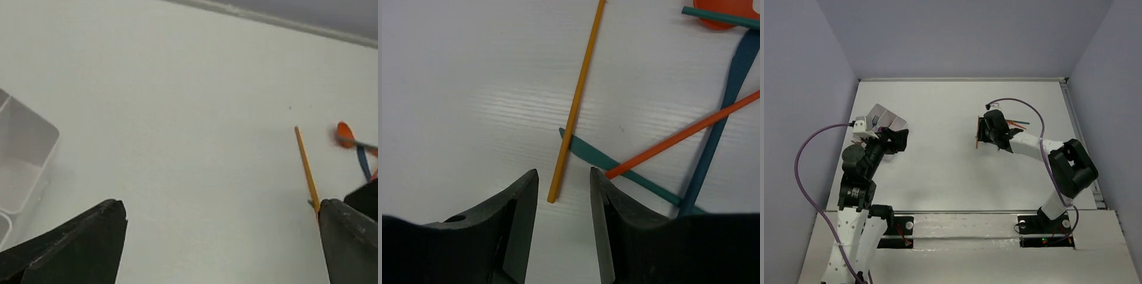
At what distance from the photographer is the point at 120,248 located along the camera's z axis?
0.483ft

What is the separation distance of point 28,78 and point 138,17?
0.201 metres

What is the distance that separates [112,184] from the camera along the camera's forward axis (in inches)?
17.84

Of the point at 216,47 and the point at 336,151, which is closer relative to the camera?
the point at 336,151

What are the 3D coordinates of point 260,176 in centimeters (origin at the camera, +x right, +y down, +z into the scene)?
(9.3, 4.5, 53.1)

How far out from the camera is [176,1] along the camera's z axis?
0.714 m

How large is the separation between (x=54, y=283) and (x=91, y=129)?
39.7 cm

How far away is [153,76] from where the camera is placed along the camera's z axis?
56.7 cm

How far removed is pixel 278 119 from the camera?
60.7 cm

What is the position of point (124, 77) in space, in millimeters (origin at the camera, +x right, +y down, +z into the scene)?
(-81, -82, 548)

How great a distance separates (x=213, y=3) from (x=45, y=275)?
0.695m

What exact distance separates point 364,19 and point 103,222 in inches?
33.17

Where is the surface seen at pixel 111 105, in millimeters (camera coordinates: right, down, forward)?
(-91, -44, 515)

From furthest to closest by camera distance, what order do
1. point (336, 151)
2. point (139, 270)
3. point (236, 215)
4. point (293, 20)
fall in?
point (293, 20)
point (336, 151)
point (236, 215)
point (139, 270)

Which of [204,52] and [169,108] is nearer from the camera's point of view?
[169,108]

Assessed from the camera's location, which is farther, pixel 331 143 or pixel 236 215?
pixel 331 143

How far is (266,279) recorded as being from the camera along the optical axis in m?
0.449

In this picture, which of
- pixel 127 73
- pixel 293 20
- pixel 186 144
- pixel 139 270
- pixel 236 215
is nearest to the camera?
pixel 139 270

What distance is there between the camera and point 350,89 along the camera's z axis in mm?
721

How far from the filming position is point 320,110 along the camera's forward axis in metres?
0.654

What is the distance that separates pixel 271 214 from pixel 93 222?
408 mm

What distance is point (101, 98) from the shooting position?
0.515 meters

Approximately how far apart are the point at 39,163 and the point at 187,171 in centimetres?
16.0
